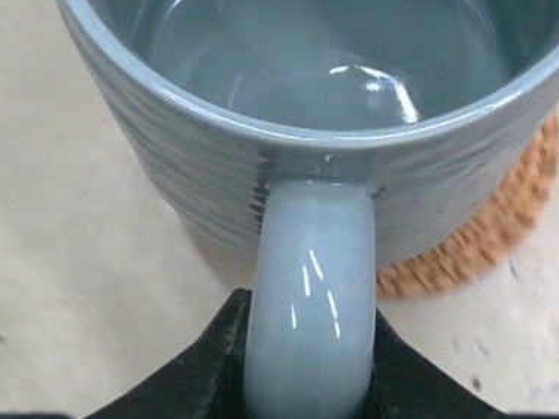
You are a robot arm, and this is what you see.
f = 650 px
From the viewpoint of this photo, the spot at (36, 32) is 8 inches away.
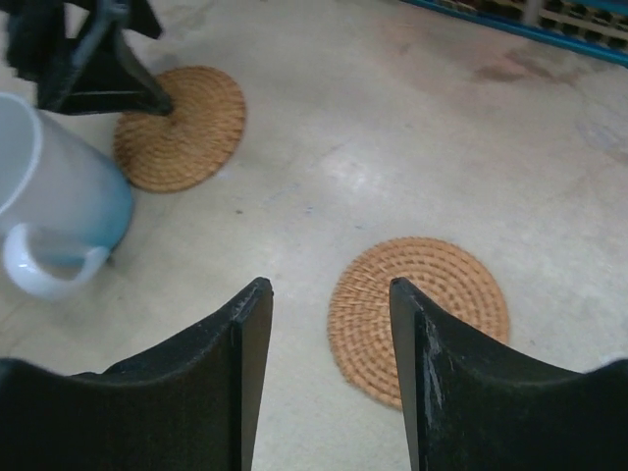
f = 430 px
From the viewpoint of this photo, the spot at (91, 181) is 10 inches away.
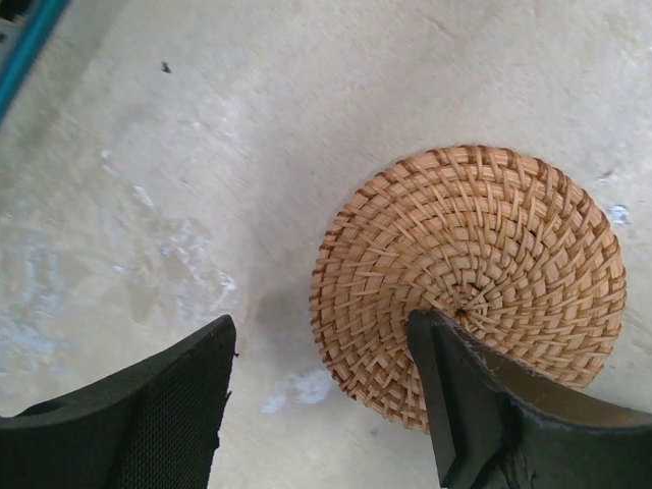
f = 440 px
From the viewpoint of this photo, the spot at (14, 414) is 8 inches away.
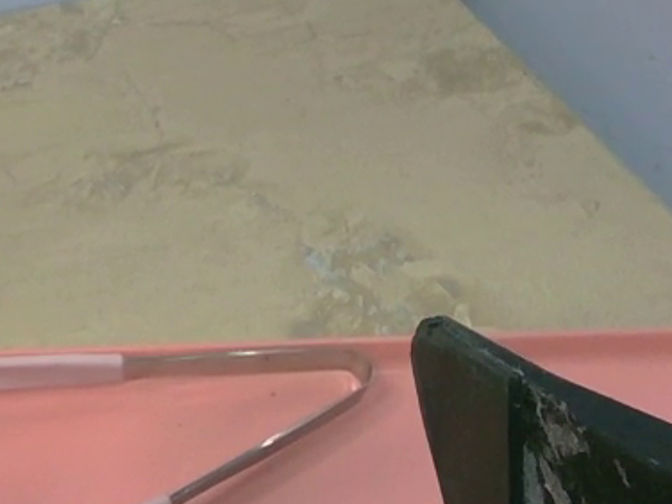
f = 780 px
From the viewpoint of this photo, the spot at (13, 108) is 15 inches away.
